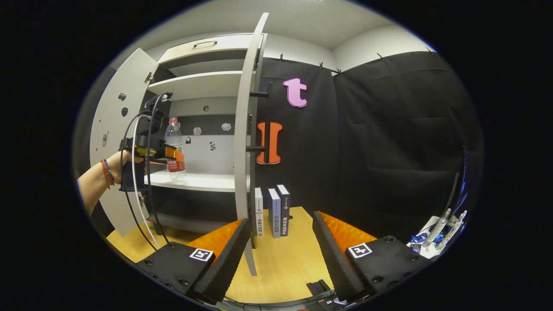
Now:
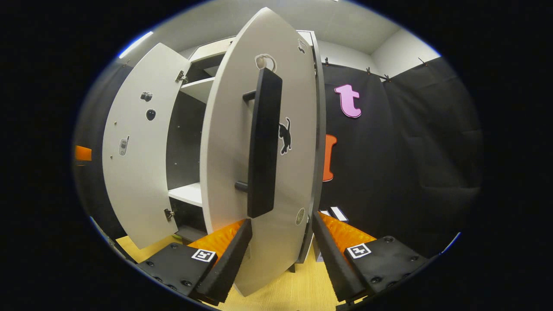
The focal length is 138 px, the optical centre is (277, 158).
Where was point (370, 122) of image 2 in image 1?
[315, 111]
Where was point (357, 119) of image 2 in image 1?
[302, 108]
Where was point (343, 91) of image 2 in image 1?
[291, 84]
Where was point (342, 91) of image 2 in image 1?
[290, 84]
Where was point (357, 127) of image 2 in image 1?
[302, 115]
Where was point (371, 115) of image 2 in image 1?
[317, 105]
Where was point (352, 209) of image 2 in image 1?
[302, 189]
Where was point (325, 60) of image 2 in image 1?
[280, 56]
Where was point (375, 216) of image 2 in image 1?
[327, 195]
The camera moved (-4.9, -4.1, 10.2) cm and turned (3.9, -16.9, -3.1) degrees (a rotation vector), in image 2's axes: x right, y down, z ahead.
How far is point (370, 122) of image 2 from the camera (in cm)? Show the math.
In image 1: (315, 111)
Lens distortion: too large to triangulate
Depth ~ 72.5 cm
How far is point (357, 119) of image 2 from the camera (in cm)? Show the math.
In image 1: (302, 108)
Lens distortion: too large to triangulate
Depth ~ 74.2 cm
